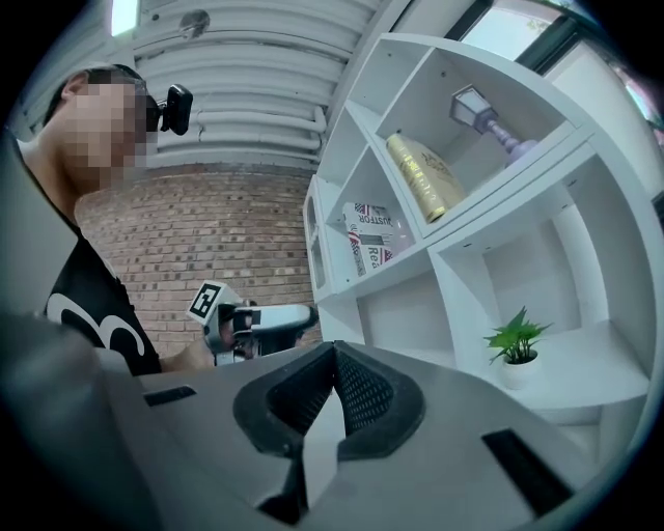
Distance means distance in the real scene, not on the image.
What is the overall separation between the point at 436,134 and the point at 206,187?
4.739 ft

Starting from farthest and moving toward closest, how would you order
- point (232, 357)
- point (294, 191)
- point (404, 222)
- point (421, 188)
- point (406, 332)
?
point (294, 191) → point (406, 332) → point (404, 222) → point (421, 188) → point (232, 357)

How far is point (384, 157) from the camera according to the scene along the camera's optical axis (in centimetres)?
31.1

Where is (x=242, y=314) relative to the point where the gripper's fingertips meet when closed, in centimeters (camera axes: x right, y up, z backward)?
(-11.1, -1.3, -7.6)

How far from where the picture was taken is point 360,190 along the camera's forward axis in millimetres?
525

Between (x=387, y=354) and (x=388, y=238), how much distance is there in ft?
1.53

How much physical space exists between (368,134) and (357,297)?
2.463ft

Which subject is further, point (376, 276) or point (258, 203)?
point (258, 203)

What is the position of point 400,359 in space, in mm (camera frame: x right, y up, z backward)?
(37, -53, -75)

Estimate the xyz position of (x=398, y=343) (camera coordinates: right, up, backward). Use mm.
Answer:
(318, -385, -678)

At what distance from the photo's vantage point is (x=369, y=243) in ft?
1.52

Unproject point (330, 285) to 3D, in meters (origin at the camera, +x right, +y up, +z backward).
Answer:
(-0.010, -0.085, -0.604)

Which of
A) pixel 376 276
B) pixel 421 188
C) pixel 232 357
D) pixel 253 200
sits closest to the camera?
pixel 232 357

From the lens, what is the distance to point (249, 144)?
1.02m

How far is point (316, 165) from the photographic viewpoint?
145.1 centimetres

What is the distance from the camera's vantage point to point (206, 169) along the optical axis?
1.01m

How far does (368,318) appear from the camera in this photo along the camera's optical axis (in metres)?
0.91

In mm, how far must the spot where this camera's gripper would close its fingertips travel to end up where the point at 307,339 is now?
869

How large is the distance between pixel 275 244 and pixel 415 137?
0.94m

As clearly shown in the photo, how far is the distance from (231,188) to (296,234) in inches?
25.90

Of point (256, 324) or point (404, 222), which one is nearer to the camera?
point (256, 324)

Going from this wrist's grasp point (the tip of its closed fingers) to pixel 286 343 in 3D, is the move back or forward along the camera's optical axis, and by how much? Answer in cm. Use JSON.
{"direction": "forward", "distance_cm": 9.0}

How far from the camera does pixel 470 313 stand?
0.21 m

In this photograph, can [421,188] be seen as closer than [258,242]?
Yes

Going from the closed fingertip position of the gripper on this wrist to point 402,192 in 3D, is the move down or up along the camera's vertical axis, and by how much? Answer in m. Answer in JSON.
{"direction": "up", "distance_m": 0.194}

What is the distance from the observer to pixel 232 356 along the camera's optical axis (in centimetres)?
16.1

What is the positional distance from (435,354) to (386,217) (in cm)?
56.0
